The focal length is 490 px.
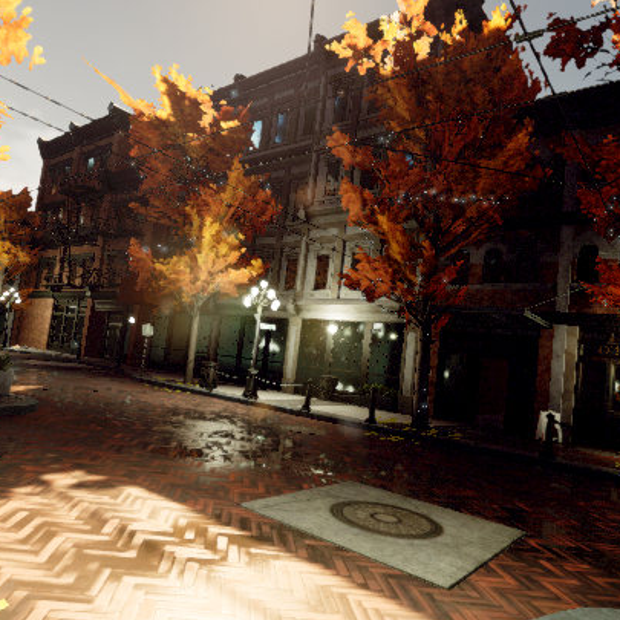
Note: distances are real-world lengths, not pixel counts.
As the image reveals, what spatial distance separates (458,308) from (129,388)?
9.93 metres

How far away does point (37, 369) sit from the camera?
687 inches

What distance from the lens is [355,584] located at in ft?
10.8

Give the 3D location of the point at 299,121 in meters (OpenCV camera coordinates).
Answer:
(-0.53, -8.23, 21.53)

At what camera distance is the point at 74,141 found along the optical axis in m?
32.5

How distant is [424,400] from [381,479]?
567cm

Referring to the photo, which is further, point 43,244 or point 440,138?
point 43,244

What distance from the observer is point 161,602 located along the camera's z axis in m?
2.69

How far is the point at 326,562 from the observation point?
3.58 m

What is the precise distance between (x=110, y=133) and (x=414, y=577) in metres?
32.5

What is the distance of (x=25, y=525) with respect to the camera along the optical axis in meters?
3.46

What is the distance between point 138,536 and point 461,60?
11.3 m

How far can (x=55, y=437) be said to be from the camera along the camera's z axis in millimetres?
6565

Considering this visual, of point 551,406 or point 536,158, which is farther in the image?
point 536,158

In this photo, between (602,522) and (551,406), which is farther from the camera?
(551,406)

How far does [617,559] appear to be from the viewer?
15.0 feet

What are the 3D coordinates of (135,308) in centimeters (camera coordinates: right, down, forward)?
(-931, -8, 2548)

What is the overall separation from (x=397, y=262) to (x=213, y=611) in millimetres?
10446

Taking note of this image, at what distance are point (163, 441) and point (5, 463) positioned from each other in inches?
97.6

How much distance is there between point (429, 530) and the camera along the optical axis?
4617 mm

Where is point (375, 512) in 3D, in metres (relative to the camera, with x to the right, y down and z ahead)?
(0.65, 2.05, 4.98)

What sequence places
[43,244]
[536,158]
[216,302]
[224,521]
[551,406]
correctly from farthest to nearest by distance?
1. [43,244]
2. [216,302]
3. [536,158]
4. [551,406]
5. [224,521]

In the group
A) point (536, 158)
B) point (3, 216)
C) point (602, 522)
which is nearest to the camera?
point (602, 522)
